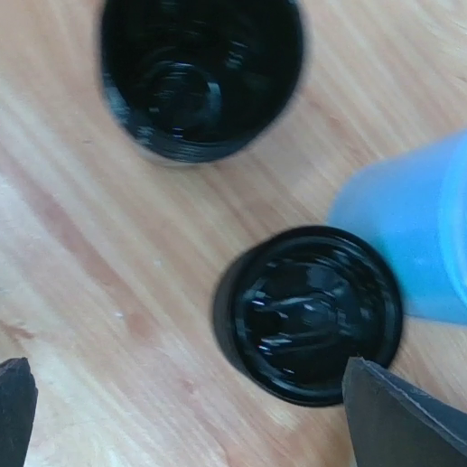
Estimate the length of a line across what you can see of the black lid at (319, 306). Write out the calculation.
Physical span ≈ 9.0 cm
Endpoints: (239, 368), (382, 259)
Apparent span = √((382 - 239)² + (368 - 259)²) = 180 px
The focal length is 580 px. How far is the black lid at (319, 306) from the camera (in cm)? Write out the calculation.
Distance = focal length × physical span / apparent span = 580 × 9.0 / 180 = 29.0 cm
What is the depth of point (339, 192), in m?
0.38
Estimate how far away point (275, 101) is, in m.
0.25
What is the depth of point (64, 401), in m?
0.36
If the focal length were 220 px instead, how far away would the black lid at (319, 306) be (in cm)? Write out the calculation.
Distance = focal length × physical span / apparent span = 220 × 9.0 / 180 = 11.0 cm
